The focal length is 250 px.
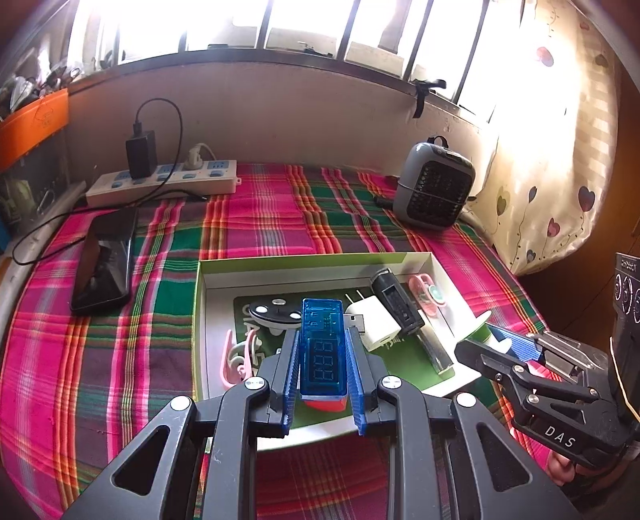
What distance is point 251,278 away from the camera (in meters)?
0.214

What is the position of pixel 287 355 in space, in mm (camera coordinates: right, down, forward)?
(-13, 34, 97)

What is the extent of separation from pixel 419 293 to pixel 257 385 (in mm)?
215

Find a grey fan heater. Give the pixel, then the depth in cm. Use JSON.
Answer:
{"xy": [434, 192], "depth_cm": 32.4}

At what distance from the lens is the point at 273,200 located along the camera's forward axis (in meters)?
0.338

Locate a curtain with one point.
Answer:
[560,160]

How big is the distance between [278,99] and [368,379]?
436mm

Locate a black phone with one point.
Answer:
[104,264]

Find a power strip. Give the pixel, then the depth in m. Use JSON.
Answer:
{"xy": [190, 186], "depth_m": 0.299}

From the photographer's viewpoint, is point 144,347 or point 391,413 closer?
point 391,413

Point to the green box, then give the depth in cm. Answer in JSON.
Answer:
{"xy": [312, 262], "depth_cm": 22.3}

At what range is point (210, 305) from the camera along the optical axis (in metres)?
0.198

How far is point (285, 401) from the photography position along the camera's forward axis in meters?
0.073

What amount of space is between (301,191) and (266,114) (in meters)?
0.163

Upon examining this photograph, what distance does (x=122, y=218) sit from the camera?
0.772ft

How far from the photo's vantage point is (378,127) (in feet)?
1.369

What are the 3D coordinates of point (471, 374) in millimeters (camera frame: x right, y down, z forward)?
(153, 103, 198)

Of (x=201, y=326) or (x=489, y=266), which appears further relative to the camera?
(x=489, y=266)

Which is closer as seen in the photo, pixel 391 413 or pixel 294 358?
pixel 391 413

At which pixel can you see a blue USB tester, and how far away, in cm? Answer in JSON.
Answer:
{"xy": [322, 352], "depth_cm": 11.7}

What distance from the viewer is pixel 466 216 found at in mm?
446

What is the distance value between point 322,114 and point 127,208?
1.174 feet

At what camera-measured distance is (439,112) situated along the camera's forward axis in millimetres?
403
